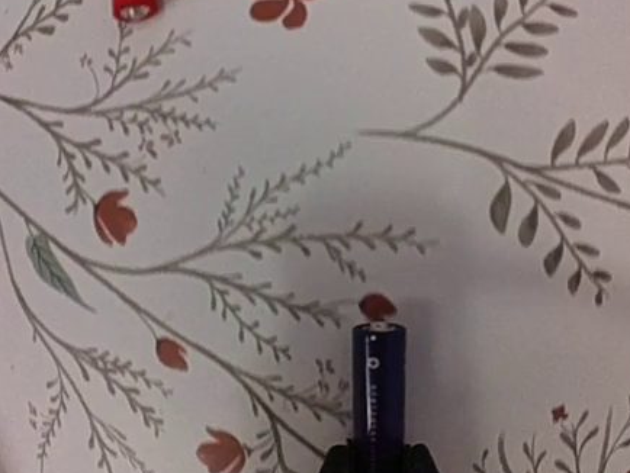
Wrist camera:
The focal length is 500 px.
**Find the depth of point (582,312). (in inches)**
3.7

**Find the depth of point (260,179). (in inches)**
3.9

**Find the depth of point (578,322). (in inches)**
3.7

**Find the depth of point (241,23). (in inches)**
3.9

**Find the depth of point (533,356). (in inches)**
3.7

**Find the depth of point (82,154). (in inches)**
4.0

